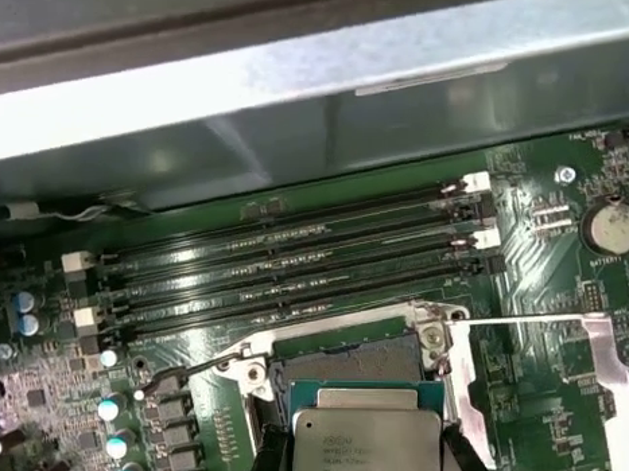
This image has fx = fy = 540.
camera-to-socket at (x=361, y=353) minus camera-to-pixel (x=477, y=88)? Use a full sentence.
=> Relative to pixel (x=477, y=88), the socket at (x=361, y=353) is further back by 85 mm.
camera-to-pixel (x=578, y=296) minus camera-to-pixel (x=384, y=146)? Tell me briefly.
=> Relative to pixel (x=384, y=146), pixel (x=578, y=296) is further back by 33 mm.
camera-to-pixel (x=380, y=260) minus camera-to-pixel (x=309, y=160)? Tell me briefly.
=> Relative to pixel (x=309, y=160), pixel (x=380, y=260) is further back by 37 mm.
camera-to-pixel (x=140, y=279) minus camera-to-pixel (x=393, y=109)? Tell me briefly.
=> Relative to pixel (x=393, y=109), pixel (x=140, y=279) is further back by 83 mm.
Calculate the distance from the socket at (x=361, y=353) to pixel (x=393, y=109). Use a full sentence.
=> Measured point to point, the socket at (x=361, y=353) and pixel (x=393, y=109) are 109 mm apart.
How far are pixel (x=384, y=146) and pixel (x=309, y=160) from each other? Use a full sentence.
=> A string stretched from pixel (x=384, y=146) to pixel (x=309, y=160) would measure 26 mm.
